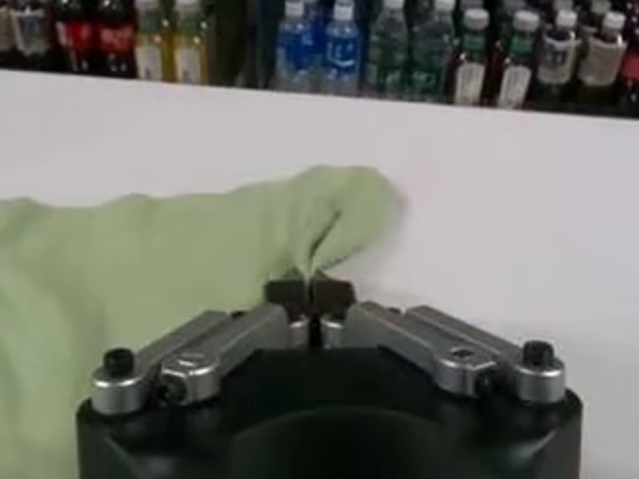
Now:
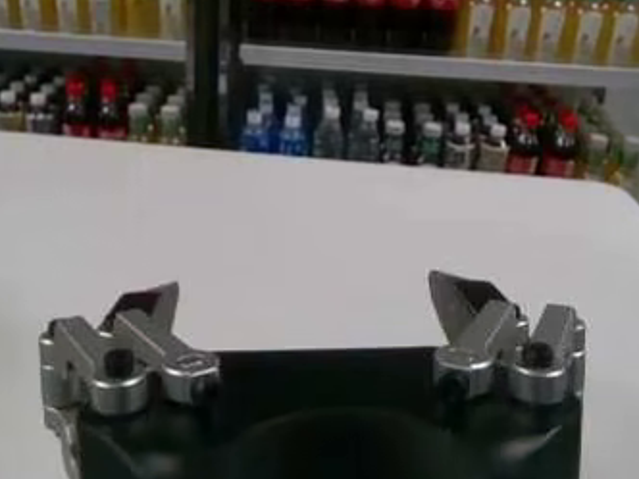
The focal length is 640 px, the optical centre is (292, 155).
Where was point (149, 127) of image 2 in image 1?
[163, 23]
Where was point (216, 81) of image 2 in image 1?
out of view
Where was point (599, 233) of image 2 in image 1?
out of view
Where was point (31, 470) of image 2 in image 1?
out of view
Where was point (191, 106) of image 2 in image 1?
out of view
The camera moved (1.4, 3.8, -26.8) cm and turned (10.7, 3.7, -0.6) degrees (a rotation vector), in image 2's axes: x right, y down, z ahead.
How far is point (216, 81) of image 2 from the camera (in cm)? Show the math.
In image 1: out of view, so can't triangulate
Estimated depth ≈ 123.9 cm
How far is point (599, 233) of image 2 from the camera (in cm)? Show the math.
In image 1: out of view, so can't triangulate
Estimated depth ≈ 50.3 cm
